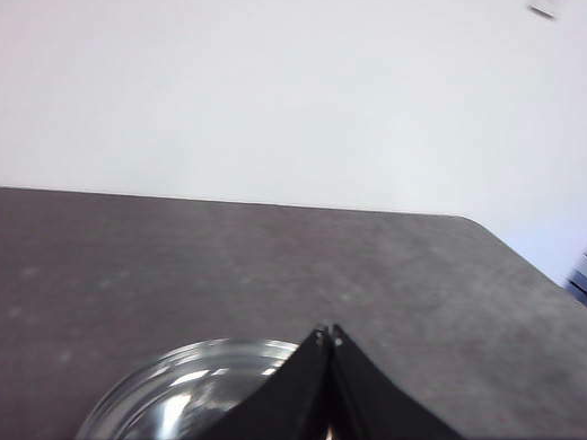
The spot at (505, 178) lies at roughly 1264 mm from the camera.
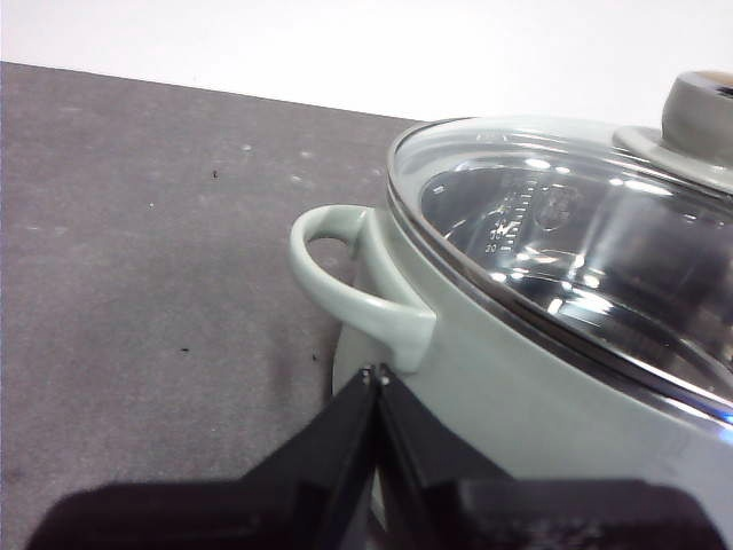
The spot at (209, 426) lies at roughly 260 mm from the camera.
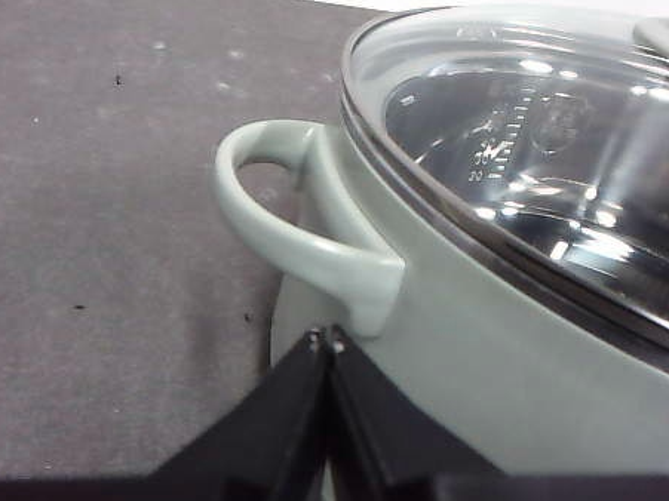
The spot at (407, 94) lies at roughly 246 mm from the camera.
